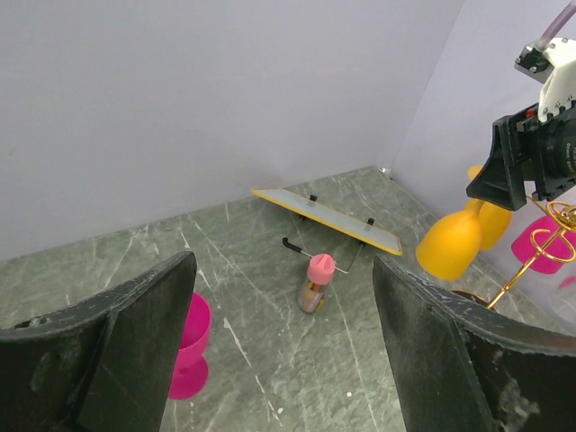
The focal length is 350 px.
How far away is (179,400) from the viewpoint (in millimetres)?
502

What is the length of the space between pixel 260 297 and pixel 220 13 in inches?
18.68

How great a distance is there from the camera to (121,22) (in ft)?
1.555

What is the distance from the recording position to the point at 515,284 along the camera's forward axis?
80.8 centimetres

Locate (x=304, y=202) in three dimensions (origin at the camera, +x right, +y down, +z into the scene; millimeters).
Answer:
(38, -33, 751)

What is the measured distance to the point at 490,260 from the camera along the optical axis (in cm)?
84.7

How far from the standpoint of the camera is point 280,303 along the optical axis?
64.5 cm

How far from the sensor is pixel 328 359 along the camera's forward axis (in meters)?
0.582

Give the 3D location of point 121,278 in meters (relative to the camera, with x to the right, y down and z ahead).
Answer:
(-0.298, 0.108, 0.629)

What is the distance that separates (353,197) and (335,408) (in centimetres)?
52.0

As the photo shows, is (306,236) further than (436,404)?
Yes

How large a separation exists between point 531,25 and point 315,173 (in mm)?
530

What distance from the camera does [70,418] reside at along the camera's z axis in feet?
0.228

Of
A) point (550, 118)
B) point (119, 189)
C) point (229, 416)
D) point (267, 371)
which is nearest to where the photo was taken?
point (550, 118)

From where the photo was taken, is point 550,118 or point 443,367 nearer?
point 443,367

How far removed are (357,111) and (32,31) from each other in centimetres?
62.8

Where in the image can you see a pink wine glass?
(189,342)

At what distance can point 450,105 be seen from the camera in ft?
2.767
